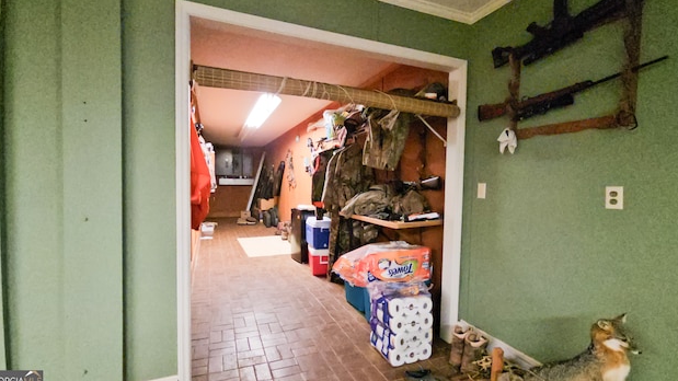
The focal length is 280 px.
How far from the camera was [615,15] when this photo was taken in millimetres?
1461

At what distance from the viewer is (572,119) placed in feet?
5.38

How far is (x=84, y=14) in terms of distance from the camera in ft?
4.55

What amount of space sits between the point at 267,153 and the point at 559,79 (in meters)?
9.13

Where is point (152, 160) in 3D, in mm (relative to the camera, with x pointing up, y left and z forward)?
(167, 1036, 1543)

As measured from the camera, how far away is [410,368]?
2.00 m

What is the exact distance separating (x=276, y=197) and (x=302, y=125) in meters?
3.10

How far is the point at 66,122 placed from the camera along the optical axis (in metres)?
1.37

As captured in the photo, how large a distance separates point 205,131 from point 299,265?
4991 mm

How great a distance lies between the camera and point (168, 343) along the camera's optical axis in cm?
159

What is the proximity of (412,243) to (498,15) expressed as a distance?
81.9 inches

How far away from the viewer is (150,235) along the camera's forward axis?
155 centimetres

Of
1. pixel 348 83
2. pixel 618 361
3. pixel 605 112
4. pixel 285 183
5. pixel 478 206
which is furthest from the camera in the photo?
pixel 285 183

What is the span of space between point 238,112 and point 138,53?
12.6 ft

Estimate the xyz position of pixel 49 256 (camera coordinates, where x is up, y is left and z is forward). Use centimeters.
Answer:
(-34, 147, 140)

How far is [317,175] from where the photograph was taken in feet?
12.6

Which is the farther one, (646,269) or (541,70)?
(541,70)

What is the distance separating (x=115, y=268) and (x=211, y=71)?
1196mm

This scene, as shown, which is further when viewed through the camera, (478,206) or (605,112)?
(478,206)

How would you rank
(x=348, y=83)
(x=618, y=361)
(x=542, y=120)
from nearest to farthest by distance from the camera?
(x=618, y=361), (x=542, y=120), (x=348, y=83)

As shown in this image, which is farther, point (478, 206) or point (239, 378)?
point (478, 206)

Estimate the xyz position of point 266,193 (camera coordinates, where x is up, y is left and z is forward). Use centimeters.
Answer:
(-9, 226, 870)

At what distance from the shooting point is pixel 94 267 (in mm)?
1424
